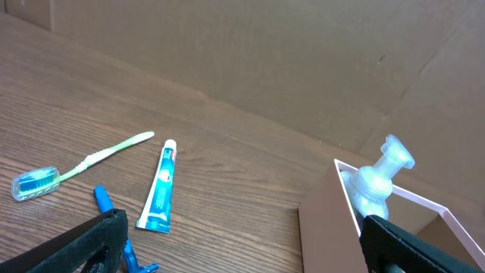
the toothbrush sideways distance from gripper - left 199 millimetres
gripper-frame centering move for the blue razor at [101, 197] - left 146 millimetres and down 95 millimetres
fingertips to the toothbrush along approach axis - 120 millimetres
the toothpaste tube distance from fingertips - 197 millimetres
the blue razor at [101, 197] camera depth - 253 millimetres
